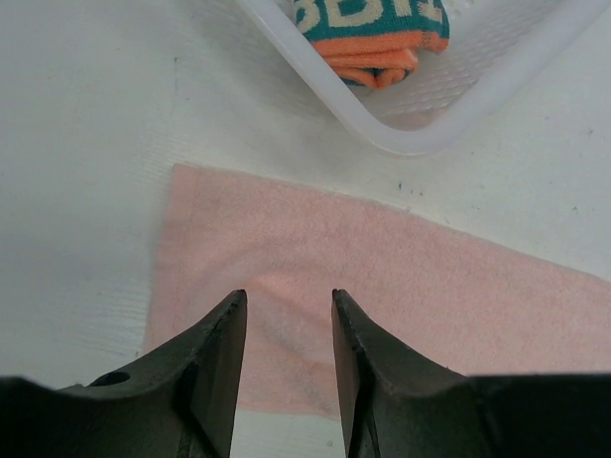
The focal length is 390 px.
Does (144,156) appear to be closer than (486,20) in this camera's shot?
Yes

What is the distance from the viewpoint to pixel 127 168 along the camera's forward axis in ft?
0.860

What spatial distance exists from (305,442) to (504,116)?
11.74 inches

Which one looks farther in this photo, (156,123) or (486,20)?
(486,20)

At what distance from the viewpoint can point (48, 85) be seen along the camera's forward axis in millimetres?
254

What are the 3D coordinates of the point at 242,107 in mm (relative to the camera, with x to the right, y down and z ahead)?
(-45, -86, 274)

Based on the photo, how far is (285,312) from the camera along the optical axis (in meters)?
0.280

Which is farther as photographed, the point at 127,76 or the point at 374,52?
the point at 127,76

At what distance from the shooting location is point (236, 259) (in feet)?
0.900

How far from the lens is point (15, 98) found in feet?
0.822

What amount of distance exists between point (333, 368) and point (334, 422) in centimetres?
4.2

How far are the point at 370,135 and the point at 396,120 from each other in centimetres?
5.5

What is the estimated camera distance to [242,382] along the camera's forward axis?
0.903ft

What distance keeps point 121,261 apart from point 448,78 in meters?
0.243

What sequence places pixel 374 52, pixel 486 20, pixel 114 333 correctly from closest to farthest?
pixel 374 52, pixel 114 333, pixel 486 20

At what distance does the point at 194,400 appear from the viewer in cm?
7.3

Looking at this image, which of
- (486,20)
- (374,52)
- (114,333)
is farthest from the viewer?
(486,20)

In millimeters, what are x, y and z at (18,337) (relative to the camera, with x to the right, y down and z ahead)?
(-187, 71, 251)

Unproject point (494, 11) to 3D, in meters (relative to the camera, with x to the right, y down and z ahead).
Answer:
(0.150, -0.173, 0.302)

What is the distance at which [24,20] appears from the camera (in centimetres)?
25.1

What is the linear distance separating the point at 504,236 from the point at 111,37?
0.325m

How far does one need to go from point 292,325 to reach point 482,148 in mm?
204

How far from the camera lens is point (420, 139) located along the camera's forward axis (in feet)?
0.617
